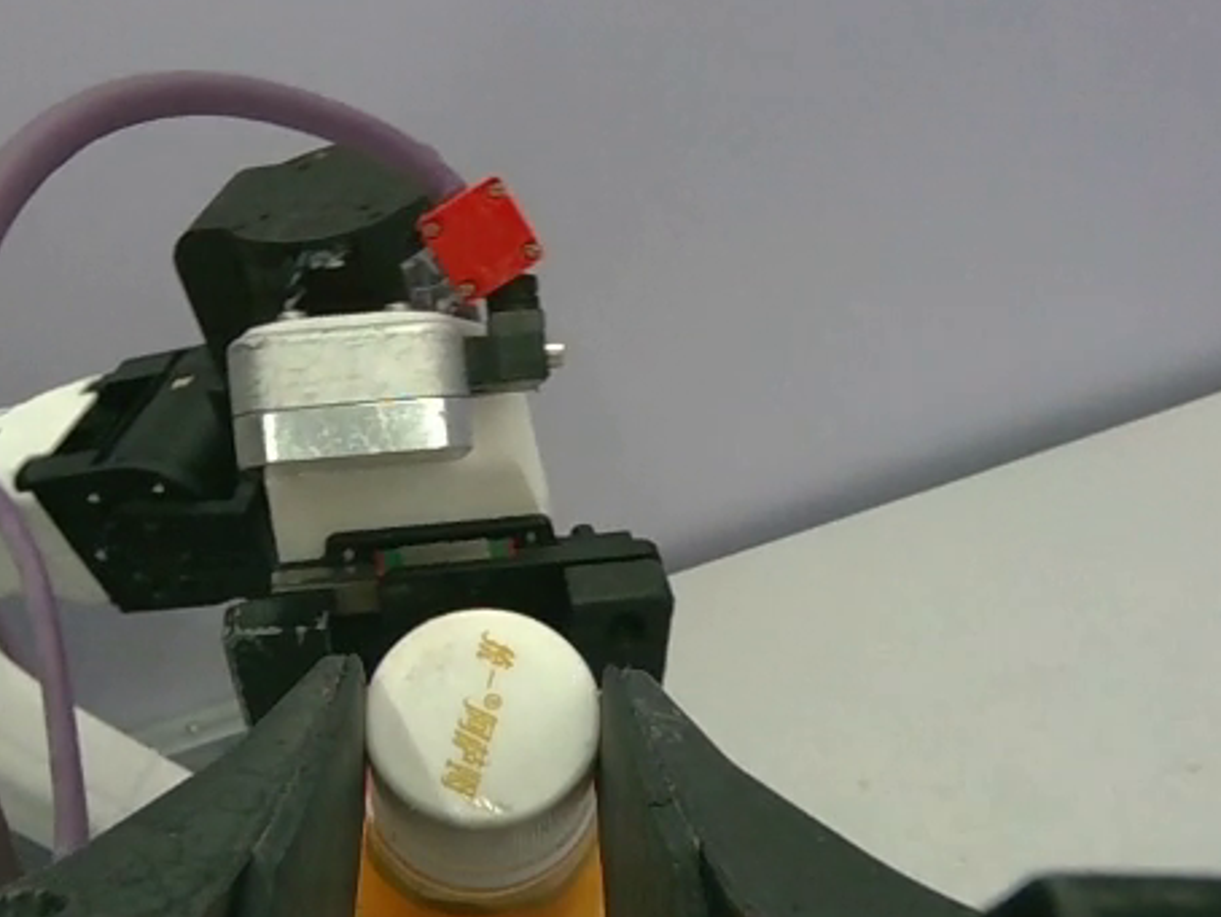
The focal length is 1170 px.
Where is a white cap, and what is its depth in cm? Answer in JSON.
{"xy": [485, 697], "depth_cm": 13.7}
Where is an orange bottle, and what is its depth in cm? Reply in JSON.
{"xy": [477, 886], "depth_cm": 14.0}
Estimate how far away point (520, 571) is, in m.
0.247
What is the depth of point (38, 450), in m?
0.373
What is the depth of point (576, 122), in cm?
65.4
